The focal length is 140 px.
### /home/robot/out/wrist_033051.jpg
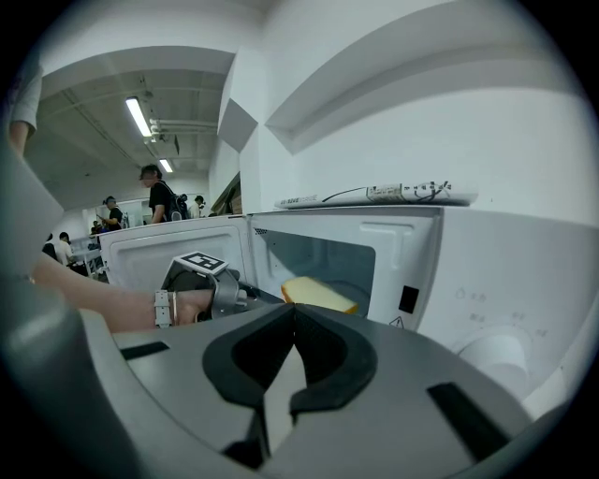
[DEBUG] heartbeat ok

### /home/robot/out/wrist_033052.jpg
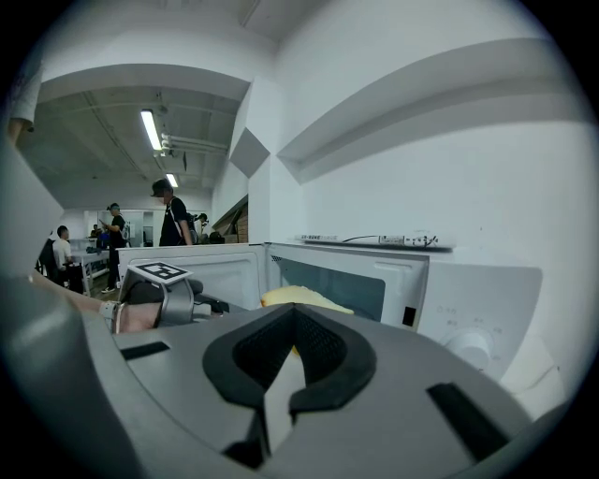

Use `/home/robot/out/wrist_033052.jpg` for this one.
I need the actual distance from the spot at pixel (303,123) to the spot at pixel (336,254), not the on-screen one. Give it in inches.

24.3

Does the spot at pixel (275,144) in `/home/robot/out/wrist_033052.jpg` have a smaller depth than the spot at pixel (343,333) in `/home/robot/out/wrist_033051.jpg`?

No

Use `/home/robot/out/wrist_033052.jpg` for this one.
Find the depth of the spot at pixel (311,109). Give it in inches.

18.9

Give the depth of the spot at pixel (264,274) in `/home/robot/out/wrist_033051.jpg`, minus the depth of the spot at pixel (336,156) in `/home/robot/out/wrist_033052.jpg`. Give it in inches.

-9.6

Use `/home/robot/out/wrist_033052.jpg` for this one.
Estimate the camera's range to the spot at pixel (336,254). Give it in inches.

7.7

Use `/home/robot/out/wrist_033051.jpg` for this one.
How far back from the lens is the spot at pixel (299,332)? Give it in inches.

3.6

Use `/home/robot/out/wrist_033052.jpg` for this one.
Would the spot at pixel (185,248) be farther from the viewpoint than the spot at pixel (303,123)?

No

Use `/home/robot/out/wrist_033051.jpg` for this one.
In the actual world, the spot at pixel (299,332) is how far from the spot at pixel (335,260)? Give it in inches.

16.3

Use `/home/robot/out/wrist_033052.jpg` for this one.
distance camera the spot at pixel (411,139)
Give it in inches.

13.3

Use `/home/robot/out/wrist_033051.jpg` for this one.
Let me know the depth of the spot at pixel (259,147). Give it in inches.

24.4

